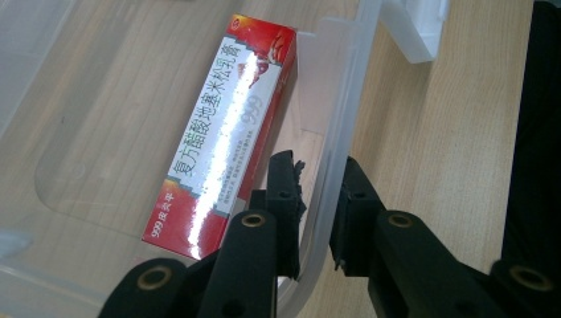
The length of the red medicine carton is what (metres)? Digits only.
0.139
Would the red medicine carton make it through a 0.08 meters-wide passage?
yes
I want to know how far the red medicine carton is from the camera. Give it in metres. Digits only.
0.151
